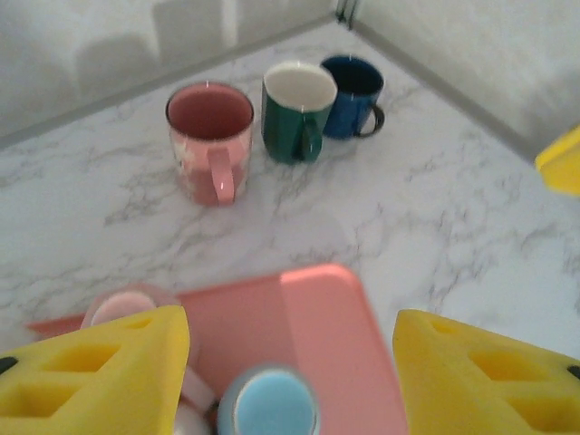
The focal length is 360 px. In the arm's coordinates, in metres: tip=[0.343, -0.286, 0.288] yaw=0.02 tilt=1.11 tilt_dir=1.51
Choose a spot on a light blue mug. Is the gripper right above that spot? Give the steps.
Light blue mug: pixel (268, 401)
Going straight down, the gripper lands at: (253, 400)
Gap right in the image ≈ 0.010 m
Gap up in the image ≈ 0.001 m
Image right, in the arm's axes = (cos(yaw), sin(yaw)) = (cos(0.02), sin(0.02)) = (1.000, 0.020)
Image up, in the arm's axes = (-sin(yaw), cos(yaw)) = (-0.020, 1.000)
Move = gap right × image right + gap up × image up = 0.010 × (1.000, 0.020) + 0.001 × (-0.020, 1.000) = (0.010, 0.001) m
Target = tip + move = (0.343, -0.286) + (0.010, 0.001) = (0.353, -0.285) m
Length of the move = √(0.010² + 0.001²) = 0.010 m
Lined up (within 0.02 m)? 0.010 < 0.02, so yes
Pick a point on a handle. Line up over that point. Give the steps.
Handle: pixel (220, 167)
Going straight down, the gripper lands at: (253, 400)
Gap right in the image ≈ -0.044 m
Gap up in the image ≈ 0.192 m
Image right, in the arm's axes = (cos(yaw), sin(yaw)) = (cos(0.02), sin(0.02)) = (1.000, 0.020)
Image up, in the arm's axes = (-sin(yaw), cos(yaw)) = (-0.020, 1.000)
Move = gap right × image right + gap up × image up = -0.044 × (1.000, 0.020) + 0.192 × (-0.020, 1.000) = (-0.048, 0.191) m
Target = tip + move = (0.343, -0.286) + (-0.048, 0.191) = (0.295, -0.095) m
Length of the move = √((-0.048)² + 0.191²) = 0.197 m
Lined up before the move (within 0.02 m)? 0.197 ≥ 0.02, so no
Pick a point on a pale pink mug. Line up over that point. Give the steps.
Pale pink mug: pixel (210, 115)
Going straight down, the gripper lands at: (253, 400)
Gap right in the image ≈ -0.066 m
Gap up in the image ≈ 0.278 m
Image right, in the arm's axes = (cos(yaw), sin(yaw)) = (cos(0.02), sin(0.02)) = (1.000, 0.020)
Image up, in the arm's axes = (-sin(yaw), cos(yaw)) = (-0.020, 1.000)
Move = gap right × image right + gap up × image up = -0.066 × (1.000, 0.020) + 0.278 × (-0.020, 1.000) = (-0.072, 0.277) m
Target = tip + move = (0.343, -0.286) + (-0.072, 0.277) = (0.271, -0.009) m
Length of the move = √((-0.072)² + 0.277²) = 0.286 m
Lined up before the move (within 0.02 m)? 0.286 ≥ 0.02, so no
